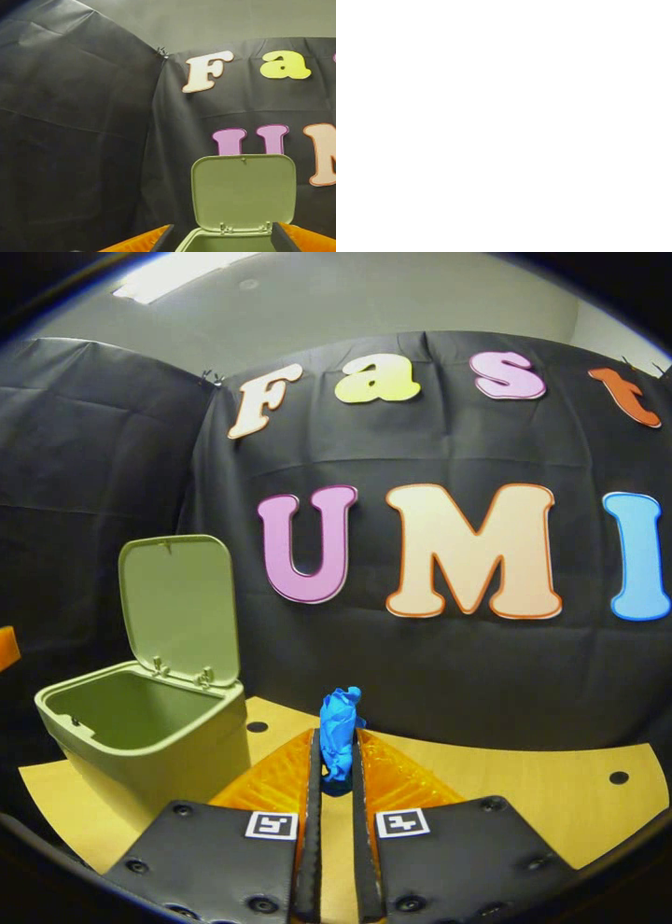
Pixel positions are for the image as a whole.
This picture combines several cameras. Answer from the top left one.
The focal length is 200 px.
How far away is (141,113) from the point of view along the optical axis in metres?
0.976

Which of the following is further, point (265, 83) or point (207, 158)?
point (265, 83)

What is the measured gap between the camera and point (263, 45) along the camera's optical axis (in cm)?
85.5

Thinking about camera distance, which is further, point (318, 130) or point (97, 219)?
point (97, 219)

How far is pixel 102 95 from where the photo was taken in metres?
0.793

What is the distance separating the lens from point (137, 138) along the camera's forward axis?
0.926 m

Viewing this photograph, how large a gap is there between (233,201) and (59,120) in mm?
622

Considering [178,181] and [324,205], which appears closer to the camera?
[324,205]

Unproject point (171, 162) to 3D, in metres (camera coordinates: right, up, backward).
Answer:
(0.013, -0.190, -0.893)

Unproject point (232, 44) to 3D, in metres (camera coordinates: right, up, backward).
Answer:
(0.328, 0.544, -0.981)

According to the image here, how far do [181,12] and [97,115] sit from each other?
1592 mm

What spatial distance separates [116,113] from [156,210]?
56.2 centimetres

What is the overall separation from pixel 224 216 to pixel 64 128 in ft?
1.974

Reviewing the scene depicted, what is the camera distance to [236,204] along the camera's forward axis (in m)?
0.305

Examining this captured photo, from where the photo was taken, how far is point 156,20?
1.789 m

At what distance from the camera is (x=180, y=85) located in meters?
1.037

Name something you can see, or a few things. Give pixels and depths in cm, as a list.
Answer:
- lid (243,191): 30.5 cm

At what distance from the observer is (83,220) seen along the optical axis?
59.1 centimetres
